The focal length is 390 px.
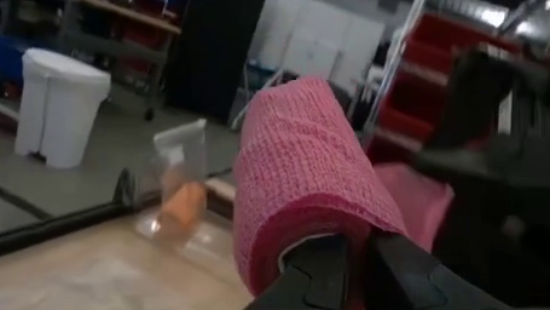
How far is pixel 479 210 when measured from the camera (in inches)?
5.68

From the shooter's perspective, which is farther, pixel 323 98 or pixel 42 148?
pixel 42 148

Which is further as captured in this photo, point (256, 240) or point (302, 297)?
point (256, 240)

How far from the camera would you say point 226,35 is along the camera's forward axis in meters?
4.579

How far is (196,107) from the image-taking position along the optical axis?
4.713m

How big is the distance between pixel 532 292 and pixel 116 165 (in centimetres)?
291.2

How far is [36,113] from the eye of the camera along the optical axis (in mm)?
2416

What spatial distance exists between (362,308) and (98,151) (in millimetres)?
3088

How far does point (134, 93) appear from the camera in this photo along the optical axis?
15.657 feet

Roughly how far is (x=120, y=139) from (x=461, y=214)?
11.215 feet

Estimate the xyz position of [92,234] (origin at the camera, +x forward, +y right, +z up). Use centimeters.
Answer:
(53.7, -23.7, -10.4)

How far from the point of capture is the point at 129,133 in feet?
11.507

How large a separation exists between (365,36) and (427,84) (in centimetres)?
312.4

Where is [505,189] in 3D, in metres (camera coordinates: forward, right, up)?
(0.140, 0.088, -0.013)

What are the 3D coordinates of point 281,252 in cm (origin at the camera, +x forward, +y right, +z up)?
(9.2, 0.2, -2.3)

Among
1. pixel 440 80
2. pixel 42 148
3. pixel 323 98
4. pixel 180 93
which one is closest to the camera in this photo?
pixel 323 98

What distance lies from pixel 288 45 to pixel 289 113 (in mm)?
5012

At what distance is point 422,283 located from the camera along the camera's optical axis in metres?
0.063

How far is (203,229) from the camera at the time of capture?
2.111ft

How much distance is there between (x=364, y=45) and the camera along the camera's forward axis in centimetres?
469.6

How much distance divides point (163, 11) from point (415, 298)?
16.619 ft

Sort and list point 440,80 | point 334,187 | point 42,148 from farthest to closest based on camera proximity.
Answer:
point 42,148
point 440,80
point 334,187
